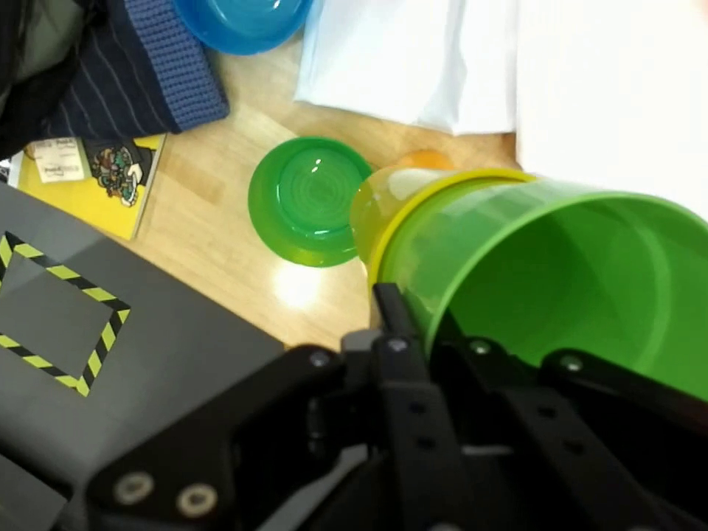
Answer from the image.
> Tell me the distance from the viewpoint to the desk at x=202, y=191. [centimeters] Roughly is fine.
53 cm
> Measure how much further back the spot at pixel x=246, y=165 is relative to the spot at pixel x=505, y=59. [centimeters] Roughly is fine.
7 cm
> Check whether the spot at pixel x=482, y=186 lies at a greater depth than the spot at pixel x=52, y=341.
nope
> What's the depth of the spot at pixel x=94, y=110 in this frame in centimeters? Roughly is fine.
47 cm
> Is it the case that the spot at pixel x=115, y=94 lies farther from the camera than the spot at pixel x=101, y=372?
nope
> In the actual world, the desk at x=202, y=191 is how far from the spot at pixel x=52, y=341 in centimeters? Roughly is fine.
171 cm
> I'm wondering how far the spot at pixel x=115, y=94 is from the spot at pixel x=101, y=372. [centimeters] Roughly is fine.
172 cm
